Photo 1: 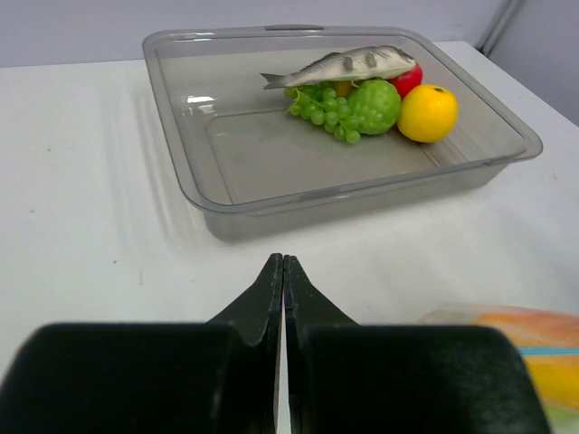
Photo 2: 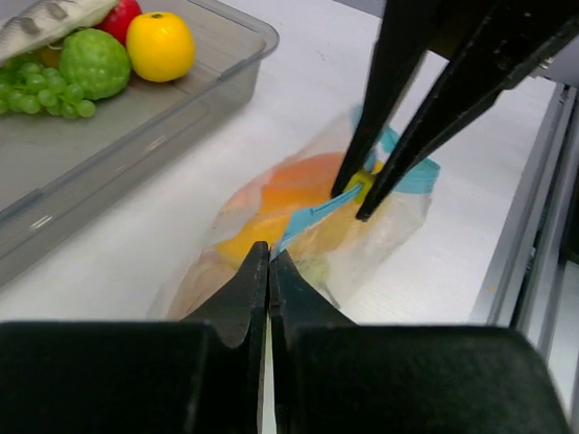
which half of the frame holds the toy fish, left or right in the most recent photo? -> left
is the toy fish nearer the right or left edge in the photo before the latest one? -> right
